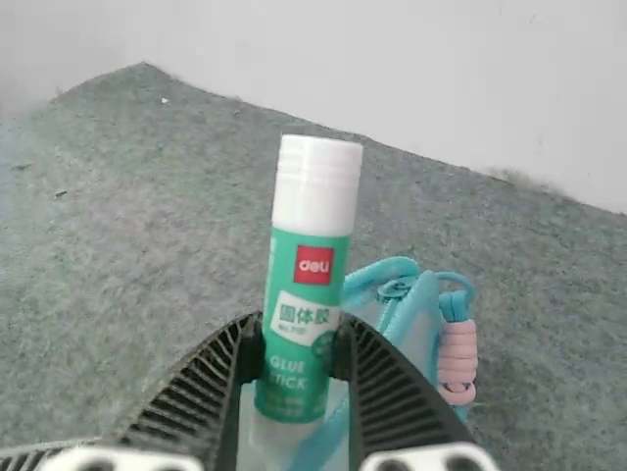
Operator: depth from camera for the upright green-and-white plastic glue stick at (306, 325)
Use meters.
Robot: I'd say 0.122 meters.
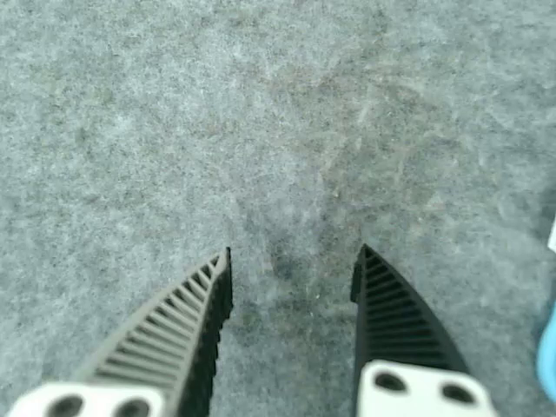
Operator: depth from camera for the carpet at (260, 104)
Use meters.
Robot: I'd say 0.157 meters.
